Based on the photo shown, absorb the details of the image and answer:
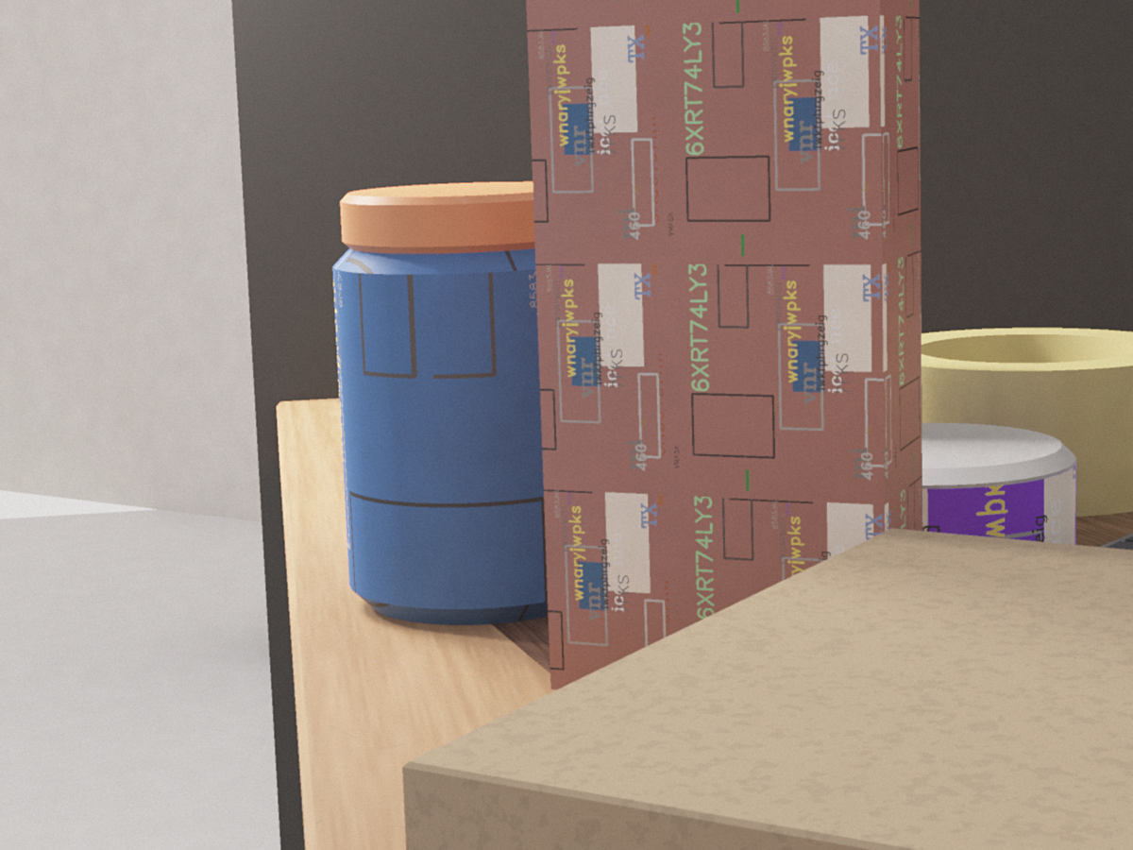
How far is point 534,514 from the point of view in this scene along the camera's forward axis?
0.58m

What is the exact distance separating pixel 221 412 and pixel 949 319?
3.91 meters

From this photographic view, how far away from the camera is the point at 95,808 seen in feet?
9.68

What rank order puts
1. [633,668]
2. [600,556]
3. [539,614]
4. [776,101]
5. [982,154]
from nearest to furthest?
[633,668], [776,101], [600,556], [539,614], [982,154]

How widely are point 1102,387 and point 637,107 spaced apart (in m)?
0.26

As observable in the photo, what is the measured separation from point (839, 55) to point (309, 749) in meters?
0.19

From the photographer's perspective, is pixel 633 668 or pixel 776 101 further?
pixel 776 101

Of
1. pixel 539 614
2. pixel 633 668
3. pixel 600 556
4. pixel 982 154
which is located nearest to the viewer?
pixel 633 668

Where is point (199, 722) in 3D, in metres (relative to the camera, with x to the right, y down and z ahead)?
(-0.566, 0.458, 3.334)

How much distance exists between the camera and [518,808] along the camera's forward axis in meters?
0.32

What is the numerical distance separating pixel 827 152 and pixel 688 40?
40 mm

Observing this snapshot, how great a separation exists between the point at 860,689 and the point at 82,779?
285.6 cm

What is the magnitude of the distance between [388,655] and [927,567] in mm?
173

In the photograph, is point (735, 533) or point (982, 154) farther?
point (982, 154)

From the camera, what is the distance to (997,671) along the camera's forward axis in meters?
0.36

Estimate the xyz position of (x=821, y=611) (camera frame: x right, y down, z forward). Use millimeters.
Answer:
(48, 35, 407)

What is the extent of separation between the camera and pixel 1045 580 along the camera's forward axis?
0.42 meters

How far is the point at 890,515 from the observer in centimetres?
48.8

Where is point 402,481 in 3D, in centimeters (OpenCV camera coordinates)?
(-4.4, 1.5, 58.0)

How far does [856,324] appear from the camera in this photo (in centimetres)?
47.8

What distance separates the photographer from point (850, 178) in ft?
1.55

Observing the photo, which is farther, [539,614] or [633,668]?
[539,614]

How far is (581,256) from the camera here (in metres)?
0.50
